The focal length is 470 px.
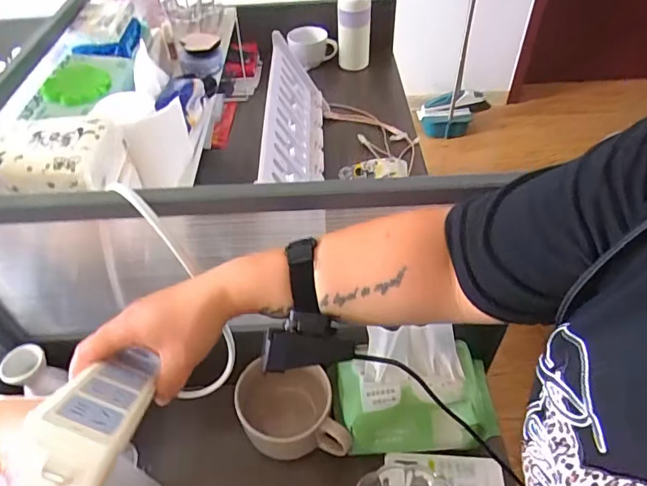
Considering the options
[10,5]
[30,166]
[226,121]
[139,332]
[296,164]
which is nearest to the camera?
[139,332]

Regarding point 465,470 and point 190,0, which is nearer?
point 465,470

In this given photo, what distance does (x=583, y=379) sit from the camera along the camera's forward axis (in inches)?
10.57

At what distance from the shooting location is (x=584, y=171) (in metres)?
0.29

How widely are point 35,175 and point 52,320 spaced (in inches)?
7.25

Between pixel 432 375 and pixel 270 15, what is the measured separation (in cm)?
111.9

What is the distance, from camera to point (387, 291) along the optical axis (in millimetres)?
370

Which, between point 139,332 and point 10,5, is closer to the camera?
point 139,332

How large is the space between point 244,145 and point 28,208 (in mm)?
700

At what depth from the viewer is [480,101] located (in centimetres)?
240.4

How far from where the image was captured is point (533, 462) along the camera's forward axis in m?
0.30

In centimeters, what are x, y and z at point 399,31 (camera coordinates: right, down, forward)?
(33.6, -93.1, 207.1)

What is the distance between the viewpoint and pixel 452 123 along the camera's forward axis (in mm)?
2432

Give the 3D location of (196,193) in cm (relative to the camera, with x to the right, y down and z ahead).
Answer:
(-11.1, -4.3, 41.3)

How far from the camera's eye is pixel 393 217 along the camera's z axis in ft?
1.28

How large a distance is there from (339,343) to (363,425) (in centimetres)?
19.5

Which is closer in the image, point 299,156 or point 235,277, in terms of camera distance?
point 235,277

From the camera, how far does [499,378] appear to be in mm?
827

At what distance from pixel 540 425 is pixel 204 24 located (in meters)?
0.87

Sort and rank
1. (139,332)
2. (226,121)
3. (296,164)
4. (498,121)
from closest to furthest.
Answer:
(139,332) → (296,164) → (226,121) → (498,121)

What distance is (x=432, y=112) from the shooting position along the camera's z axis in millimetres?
2435

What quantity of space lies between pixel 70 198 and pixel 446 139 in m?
2.29

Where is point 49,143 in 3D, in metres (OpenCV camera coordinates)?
(-0.285, -0.103, 0.489)
